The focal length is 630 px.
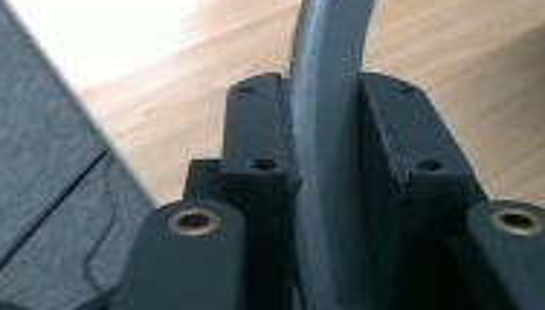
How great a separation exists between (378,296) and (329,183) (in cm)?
1.8

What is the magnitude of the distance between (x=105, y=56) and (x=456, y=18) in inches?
10.22

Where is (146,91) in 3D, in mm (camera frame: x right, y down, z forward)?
(-80, -41, 404)

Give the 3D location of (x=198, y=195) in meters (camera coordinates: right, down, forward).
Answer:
(-0.010, 0.006, 0.090)

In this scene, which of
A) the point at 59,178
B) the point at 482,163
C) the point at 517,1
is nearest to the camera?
the point at 482,163

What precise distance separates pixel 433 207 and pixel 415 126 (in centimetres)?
1.5

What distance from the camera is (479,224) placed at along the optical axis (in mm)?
74

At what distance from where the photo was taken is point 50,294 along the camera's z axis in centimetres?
100.0

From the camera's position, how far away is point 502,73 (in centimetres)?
43.6

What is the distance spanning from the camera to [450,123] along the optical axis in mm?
400

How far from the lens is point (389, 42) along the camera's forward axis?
0.450m

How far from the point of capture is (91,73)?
412mm

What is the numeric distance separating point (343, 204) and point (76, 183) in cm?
108.5

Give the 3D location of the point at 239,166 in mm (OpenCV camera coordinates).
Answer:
(-4, 2, 83)

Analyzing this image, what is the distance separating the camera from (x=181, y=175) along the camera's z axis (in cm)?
36.1

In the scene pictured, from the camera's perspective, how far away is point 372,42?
17.67 inches

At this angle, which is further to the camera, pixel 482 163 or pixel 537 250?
pixel 482 163

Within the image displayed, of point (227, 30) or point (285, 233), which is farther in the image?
point (227, 30)

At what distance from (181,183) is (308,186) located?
267 mm

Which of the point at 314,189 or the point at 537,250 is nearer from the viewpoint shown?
the point at 537,250

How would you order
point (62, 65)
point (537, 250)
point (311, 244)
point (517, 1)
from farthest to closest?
point (517, 1) > point (62, 65) > point (311, 244) > point (537, 250)

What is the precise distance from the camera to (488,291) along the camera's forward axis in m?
0.068
